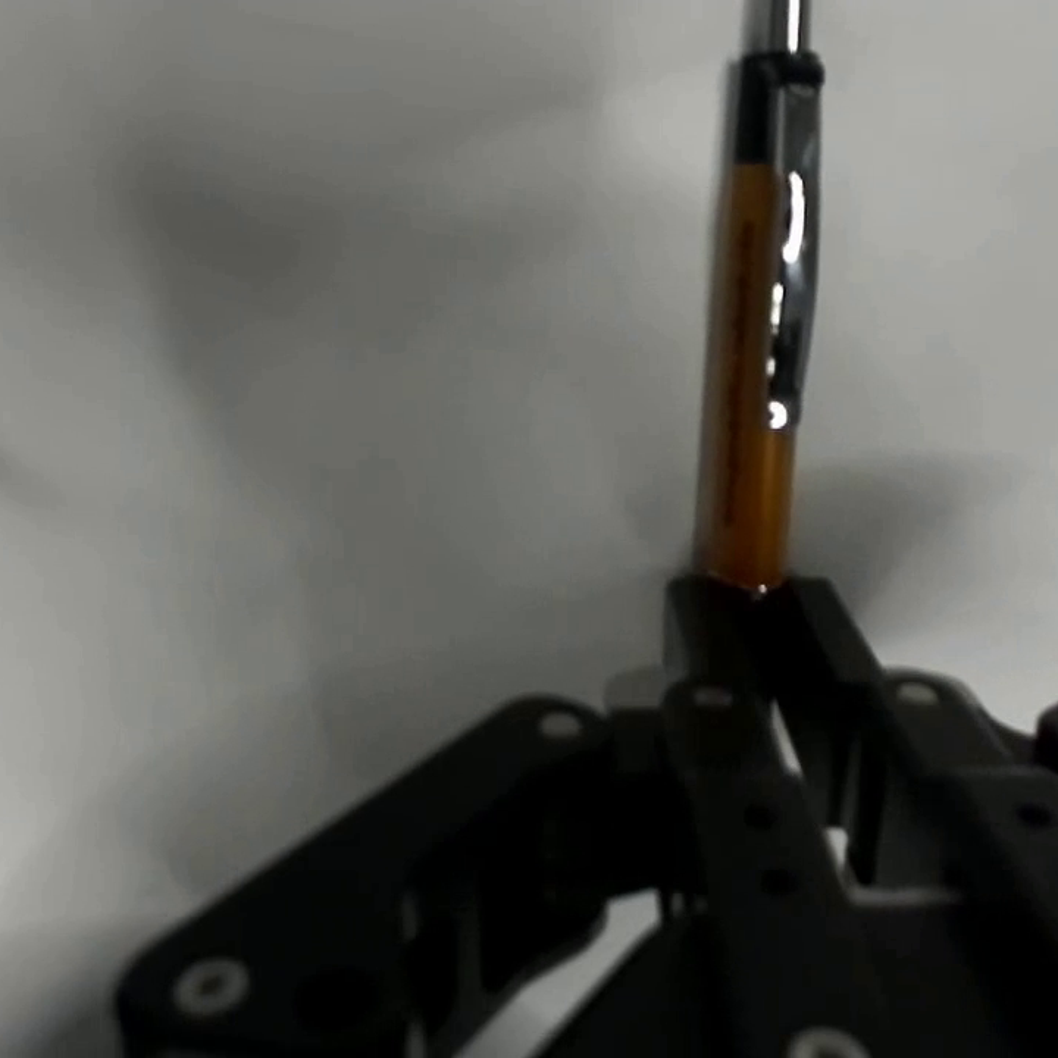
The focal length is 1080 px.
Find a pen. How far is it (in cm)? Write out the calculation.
Pixel: (761, 281)
Opposite edges: (714, 291), (814, 299)
Apparent size = √((814 - 714)² + (299 - 291)²) = 100 px
Physical size ≈ 1.4 cm
Distance from the camera = focal length · physical size / apparent size = 1080 · 1.4 / 100 = 15.1 cm
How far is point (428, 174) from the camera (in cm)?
14.8
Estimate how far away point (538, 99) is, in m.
0.146
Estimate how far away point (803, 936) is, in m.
0.081
